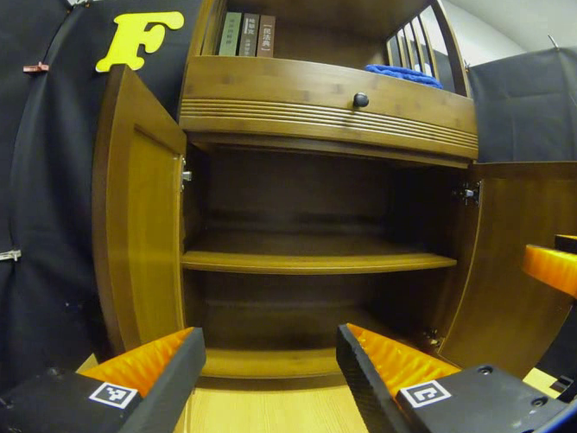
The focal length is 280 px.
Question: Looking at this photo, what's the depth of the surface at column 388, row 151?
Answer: Estimated at 41.5 centimetres.

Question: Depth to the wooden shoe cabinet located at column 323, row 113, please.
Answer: About 37.9 centimetres.

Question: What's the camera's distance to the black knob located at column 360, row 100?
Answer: Estimated at 37.0 centimetres.

